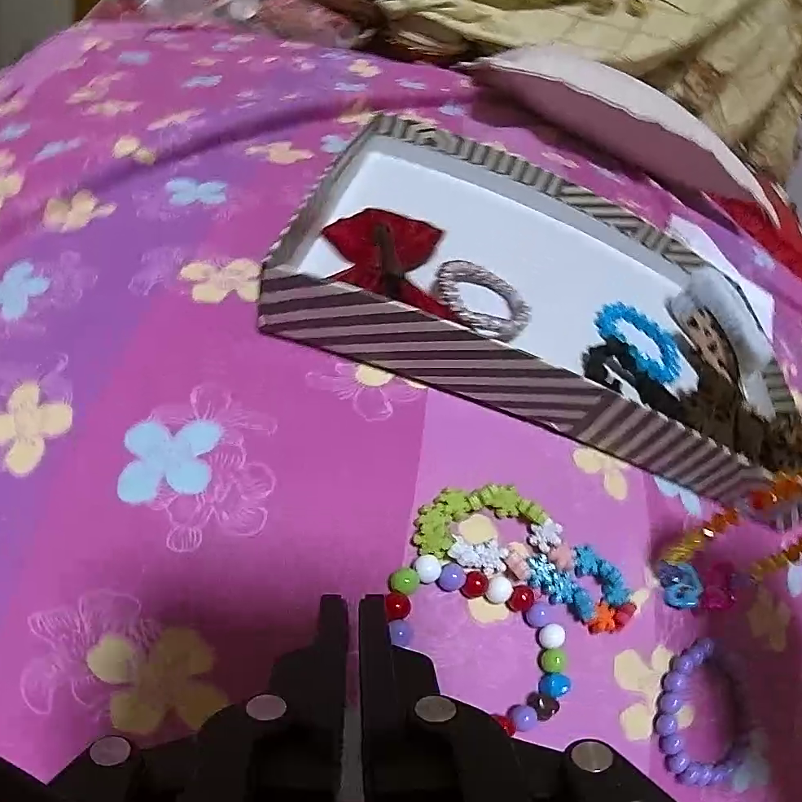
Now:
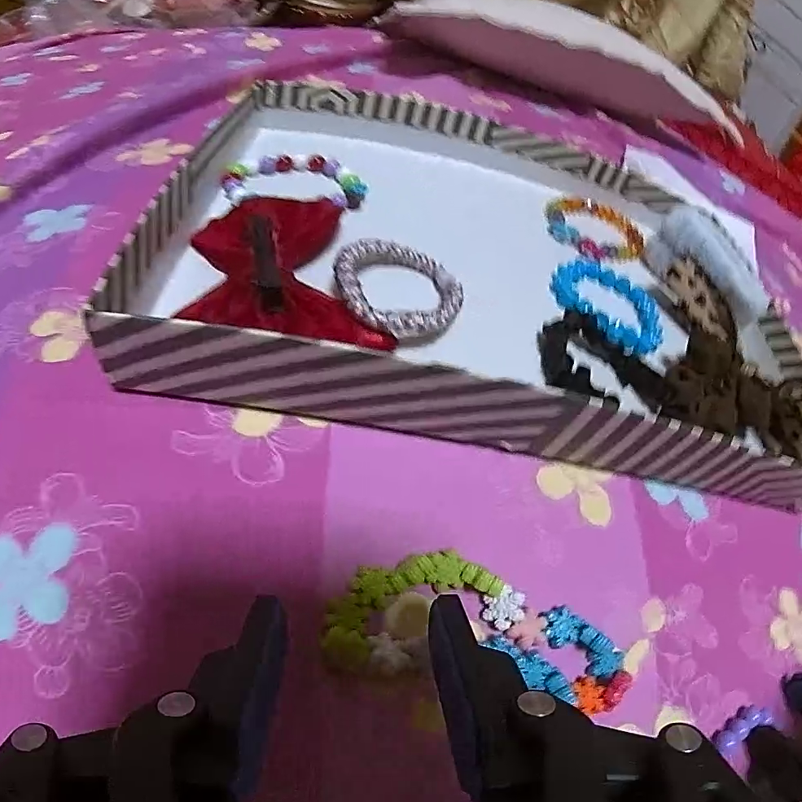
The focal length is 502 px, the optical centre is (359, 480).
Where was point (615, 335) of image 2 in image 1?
[643, 364]
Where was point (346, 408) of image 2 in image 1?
[442, 376]
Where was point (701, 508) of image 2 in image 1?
[696, 506]
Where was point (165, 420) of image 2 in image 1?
[301, 361]
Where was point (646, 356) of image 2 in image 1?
[665, 384]
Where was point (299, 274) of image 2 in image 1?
[408, 274]
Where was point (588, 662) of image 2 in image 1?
[603, 593]
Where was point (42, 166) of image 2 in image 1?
[182, 143]
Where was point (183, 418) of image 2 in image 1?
[316, 362]
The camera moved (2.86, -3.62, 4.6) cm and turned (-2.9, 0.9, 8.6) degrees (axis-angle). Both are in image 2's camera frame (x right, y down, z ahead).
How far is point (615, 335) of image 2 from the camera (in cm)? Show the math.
Same point in image 1: (643, 364)
Lens distortion: too large to triangulate
Estimated depth ≈ 20.4 cm
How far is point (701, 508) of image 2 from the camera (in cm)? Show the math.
Same point in image 1: (696, 506)
Lens distortion: too large to triangulate
Estimated depth ≈ 17.7 cm
